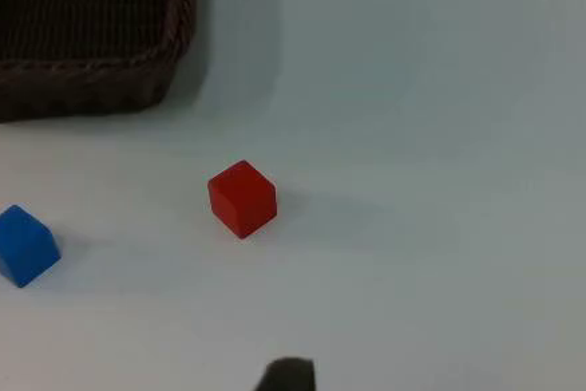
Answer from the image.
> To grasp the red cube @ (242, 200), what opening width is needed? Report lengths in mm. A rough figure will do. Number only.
41
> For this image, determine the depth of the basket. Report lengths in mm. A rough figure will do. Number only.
500
